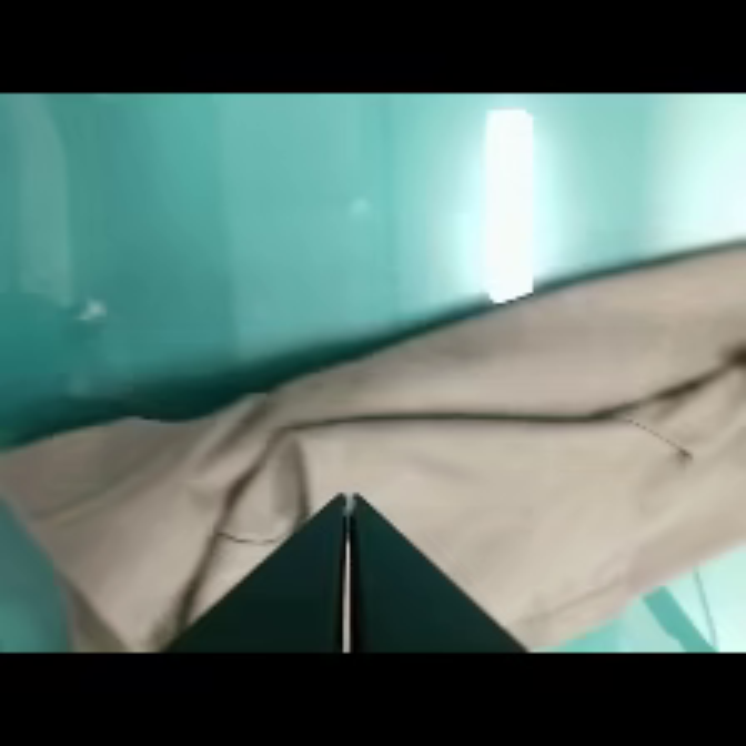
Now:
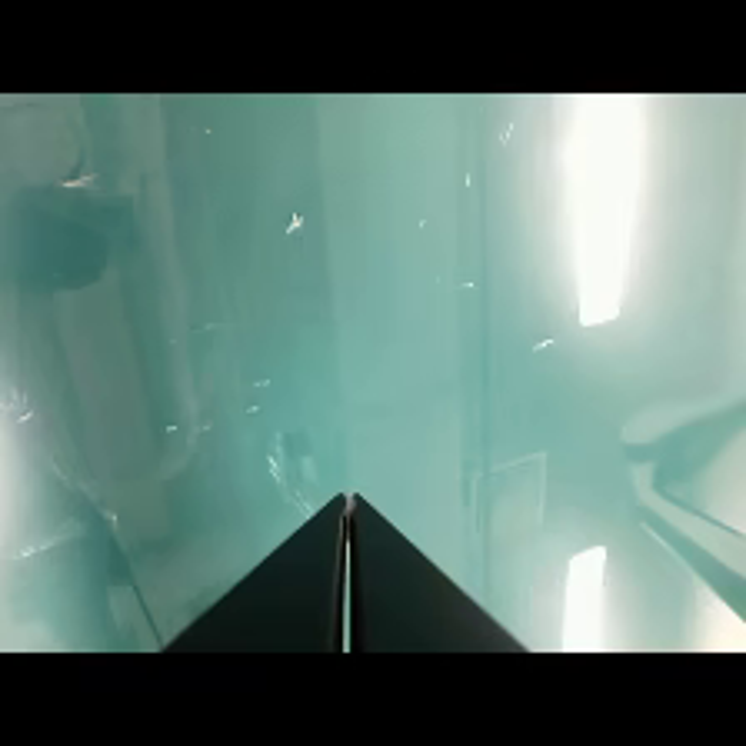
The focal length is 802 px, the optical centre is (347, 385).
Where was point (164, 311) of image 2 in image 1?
out of view
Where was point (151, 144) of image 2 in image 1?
out of view
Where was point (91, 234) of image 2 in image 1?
out of view
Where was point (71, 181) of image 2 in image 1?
out of view
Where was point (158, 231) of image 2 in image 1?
out of view
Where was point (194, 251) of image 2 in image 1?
out of view
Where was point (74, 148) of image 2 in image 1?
out of view
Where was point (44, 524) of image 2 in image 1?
out of view
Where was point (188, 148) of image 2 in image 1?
out of view
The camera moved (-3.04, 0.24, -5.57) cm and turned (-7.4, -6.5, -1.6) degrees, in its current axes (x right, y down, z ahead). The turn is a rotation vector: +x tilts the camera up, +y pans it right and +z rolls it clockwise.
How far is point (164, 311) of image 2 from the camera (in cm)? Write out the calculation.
Match in image 1: out of view, so can't triangulate
Depth: about 29.8 cm
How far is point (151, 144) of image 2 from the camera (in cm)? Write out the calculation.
Match in image 1: out of view, so can't triangulate
Depth: about 27.6 cm
